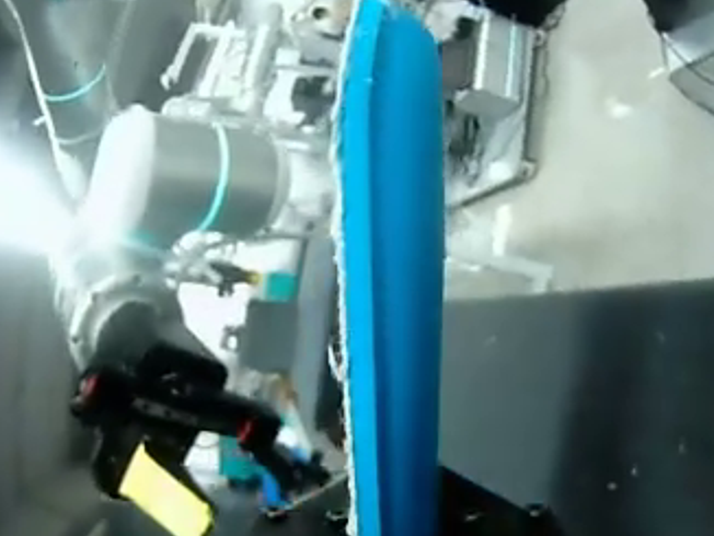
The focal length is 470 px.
Query: How much deeper does point [509, 92] sit in the image than point [432, 84]? Use a full sentence.
Result: The distance from the camera to point [509, 92] minus the distance to point [432, 84] comes out to 5.5 feet.
Query: Farther one, point [117, 272] or point [526, 211]? Use a full sentence.
Result: Looking at point [117, 272] and point [526, 211], the one further back is point [526, 211].
Query: how far away is point [20, 386] from the camera in this shot
Use a full sentence.
Result: Along the camera's viewing axis, point [20, 386] is 11.5 feet out.
Query: Compared with point [244, 362], is point [634, 143] closer to the camera? Return a boolean.
Result: True
Query: Distance between point [432, 84] and point [509, 92] please
Use a full sentence.
Result: distance from point [432, 84] to point [509, 92] is roughly 6.2 feet
